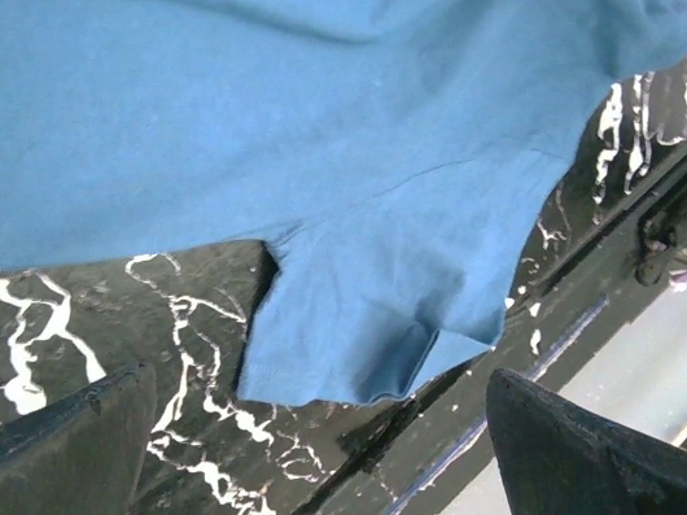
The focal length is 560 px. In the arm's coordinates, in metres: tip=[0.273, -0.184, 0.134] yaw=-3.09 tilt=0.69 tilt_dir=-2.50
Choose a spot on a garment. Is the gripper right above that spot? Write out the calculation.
Garment: at (29, 130)
Going straight down, the gripper lands at: (171, 246)
Gap right in the image: about -0.041 m
Gap up in the image: about 0.050 m
Image right, in the arm's axes = (cos(yaw), sin(yaw)) = (cos(-3.09), sin(-3.09)) = (-0.999, -0.052)
Image up, in the arm's axes = (-sin(yaw), cos(yaw)) = (0.052, -0.999)
Move = gap right * image right + gap up * image up = -0.041 * (-0.999, -0.052) + 0.050 * (0.052, -0.999) = (0.044, -0.048) m
New position = tip + move = (0.273, -0.184) + (0.044, -0.048) = (0.317, -0.232) m
Distance to move = sqrt(0.044^2 + (-0.048)^2) = 0.065 m
Lined up (within 0.02 m)? 0.065 >= 0.02, so no
